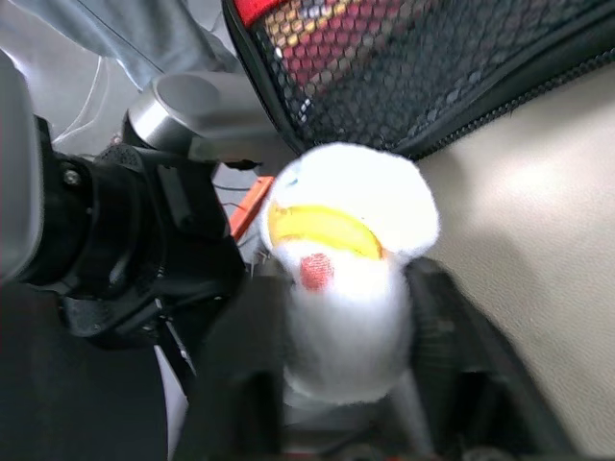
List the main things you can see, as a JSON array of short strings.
["fluffy white object with a yellow band", "black mesh pouch", "black and silver equipment", "pale surface", "grey-blue fabric", "thin cables", "orange object", "dark gripper parts"]
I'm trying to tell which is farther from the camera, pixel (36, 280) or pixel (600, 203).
Pixel (36, 280)
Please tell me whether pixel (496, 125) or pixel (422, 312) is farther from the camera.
Pixel (496, 125)
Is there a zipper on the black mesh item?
Yes, there is.
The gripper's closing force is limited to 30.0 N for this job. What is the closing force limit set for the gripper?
30.0 N
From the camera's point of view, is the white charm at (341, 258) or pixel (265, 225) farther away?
Pixel (265, 225)
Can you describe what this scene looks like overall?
A fluffy white object with a yellow band and a small red spot is in the middle of the view, near dark, blurry gripper parts. Behind it are a pale surface with a black mesh pouch on it and some black and silver equipment on the left. A bit of grey-blue fabric and some thin cables are visible toward the upper left.
